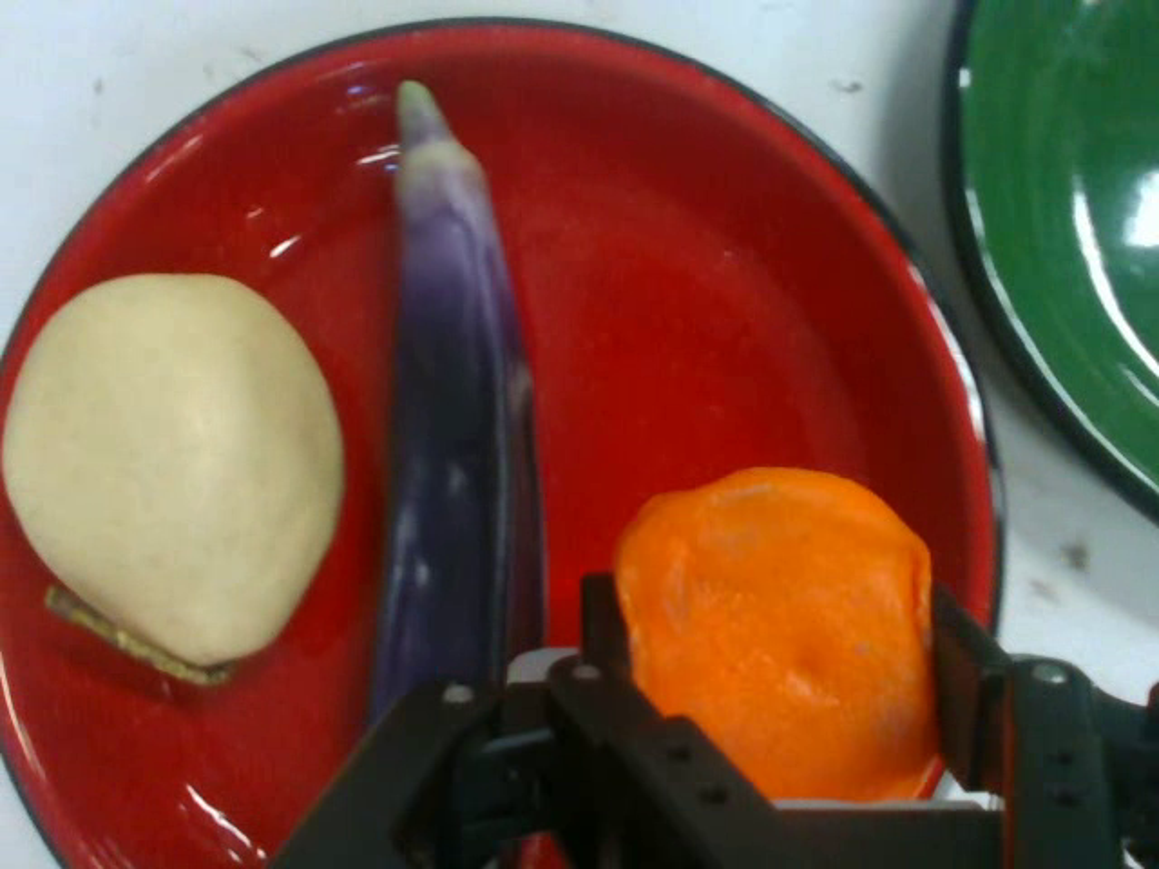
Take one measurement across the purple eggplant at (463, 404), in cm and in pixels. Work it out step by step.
True size ≈ 3.5 cm
Edge pixels: (393, 401), (532, 407)
Size in pixels = √((532 − 393)² + (407 − 401)²) = 139 px
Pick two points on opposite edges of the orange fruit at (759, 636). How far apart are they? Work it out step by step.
True size ≈ 4.4 cm
Edge pixels: (631, 642), (930, 629)
Size in pixels = √((930 − 631)² + (642 − 629)²) = 299 px
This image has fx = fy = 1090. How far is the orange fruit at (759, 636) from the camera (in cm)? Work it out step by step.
Distance from the camera = focal length × true size ÷ size in pixels = 1090 × 4.4 ÷ 299 = 16.0 cm
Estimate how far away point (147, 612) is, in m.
0.24
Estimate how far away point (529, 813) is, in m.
0.14
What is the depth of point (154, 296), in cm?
24.7
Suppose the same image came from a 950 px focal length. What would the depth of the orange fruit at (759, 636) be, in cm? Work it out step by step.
Distance from the camera = focal length × true size ÷ size in pixels = 950 × 4.4 ÷ 299 = 14.0 cm
